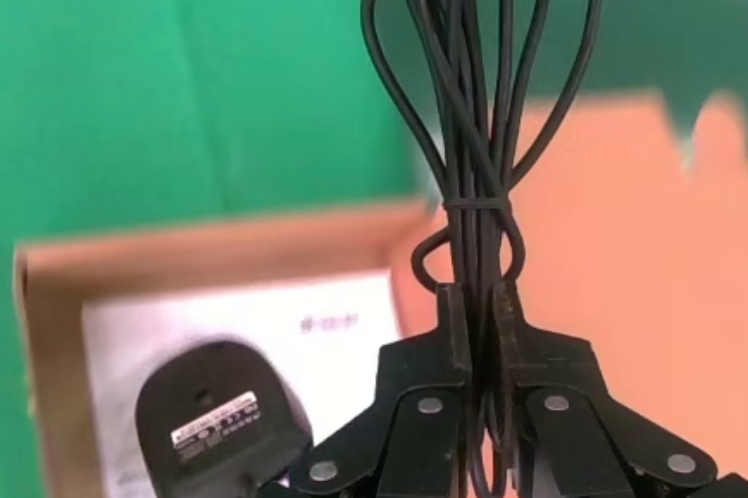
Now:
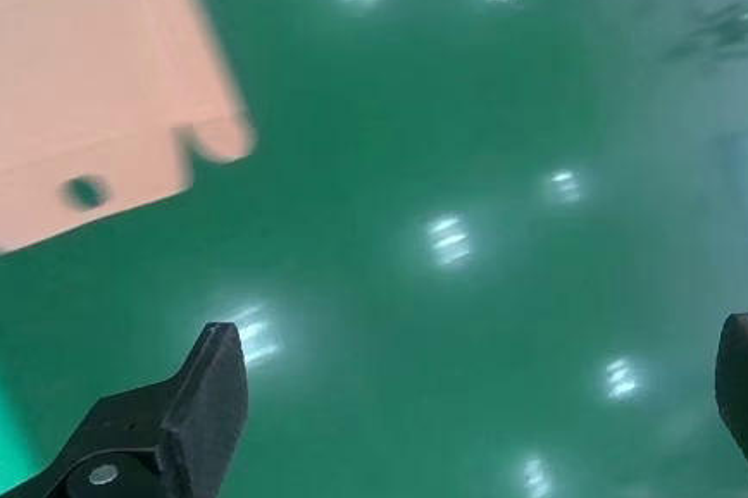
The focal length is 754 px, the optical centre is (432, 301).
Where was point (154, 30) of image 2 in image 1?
out of view
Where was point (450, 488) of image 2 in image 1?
out of view
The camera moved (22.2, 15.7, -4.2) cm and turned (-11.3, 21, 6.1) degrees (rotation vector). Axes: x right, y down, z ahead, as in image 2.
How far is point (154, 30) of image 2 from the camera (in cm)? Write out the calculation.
In image 1: out of view, so can't triangulate
Estimated depth ≈ 50.6 cm
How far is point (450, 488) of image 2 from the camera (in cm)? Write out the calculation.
In image 1: out of view, so can't triangulate
Estimated depth ≈ 76.0 cm
